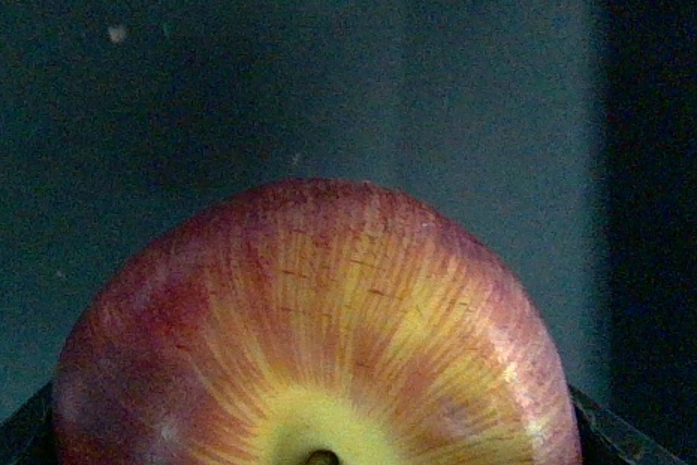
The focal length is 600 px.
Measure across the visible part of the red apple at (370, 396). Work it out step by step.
Physical size ≈ 6.5 cm
Endpoints: (54, 396), (567, 396)
Size in the image = 567 − 54 = 513 px
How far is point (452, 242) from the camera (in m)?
0.073
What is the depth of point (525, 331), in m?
0.073
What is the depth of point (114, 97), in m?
0.287
